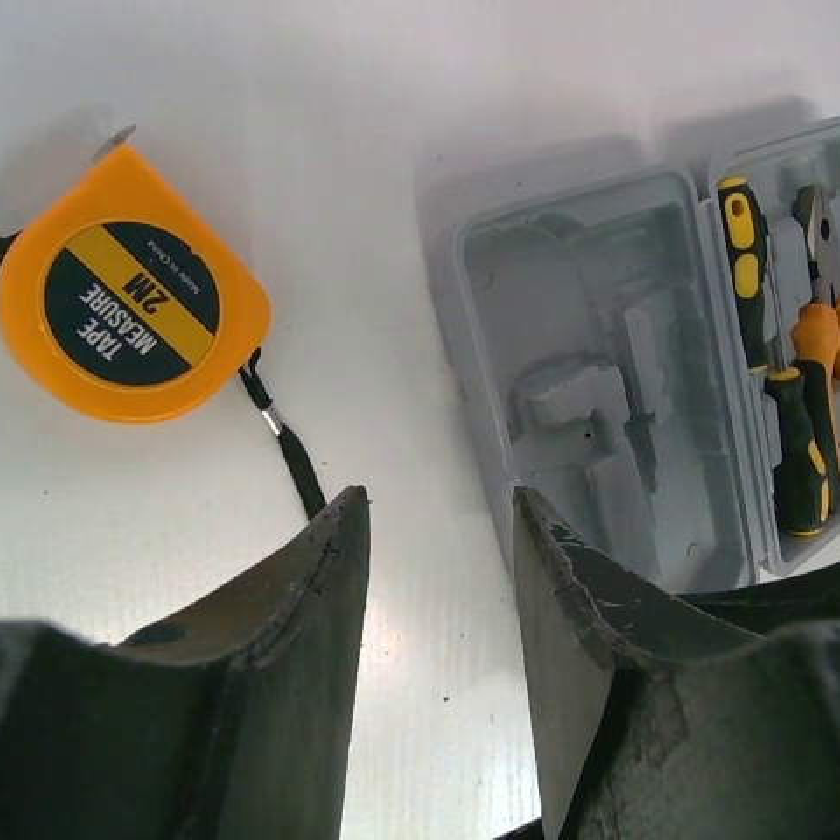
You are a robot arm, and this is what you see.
If the frame stays fixed, which way must the picture move to put the tool case near 587,314 in the centre, right or left?
Left
If you cut the picture in two and binned the half with the tape measure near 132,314, which half, left or right, did you bin?
Left
If the next step is grabbing the tape measure, which way, left or right in the camera image, should the gripper head?
Left
